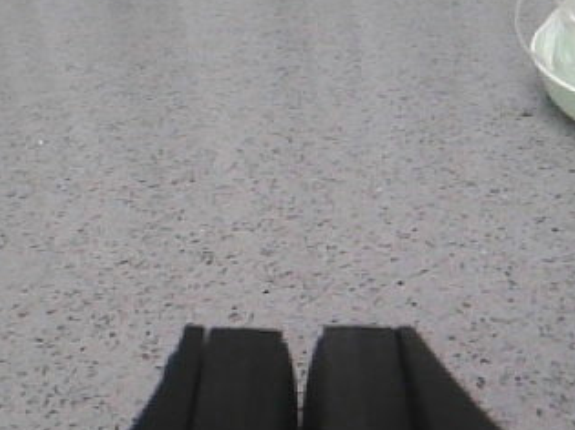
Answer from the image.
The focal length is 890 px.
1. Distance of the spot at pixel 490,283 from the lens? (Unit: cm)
Around 26.4 cm.
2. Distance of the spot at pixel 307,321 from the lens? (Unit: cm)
It's roughly 25.8 cm from the lens.
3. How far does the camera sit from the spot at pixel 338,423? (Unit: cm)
Estimated at 9.5 cm.
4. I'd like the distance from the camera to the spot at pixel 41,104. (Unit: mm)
Approximately 447 mm.
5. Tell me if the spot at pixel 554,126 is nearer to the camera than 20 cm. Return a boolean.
False
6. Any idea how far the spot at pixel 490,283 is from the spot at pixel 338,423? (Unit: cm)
The distance is about 17.7 cm.
